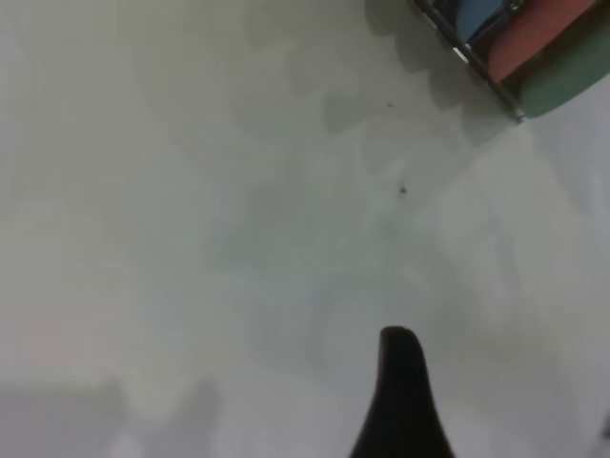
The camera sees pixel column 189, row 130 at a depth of 354 millimetres.
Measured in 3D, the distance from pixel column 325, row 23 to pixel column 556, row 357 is 298 millimetres.
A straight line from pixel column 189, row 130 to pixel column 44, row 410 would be 173 millimetres long.
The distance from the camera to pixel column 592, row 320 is 464 millimetres.
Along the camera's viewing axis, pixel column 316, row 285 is 364 millimetres out.
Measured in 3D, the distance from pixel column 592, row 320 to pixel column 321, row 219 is 244 millimetres.
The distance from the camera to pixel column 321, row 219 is 378 millimetres.
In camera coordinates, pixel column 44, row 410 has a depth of 285 millimetres.
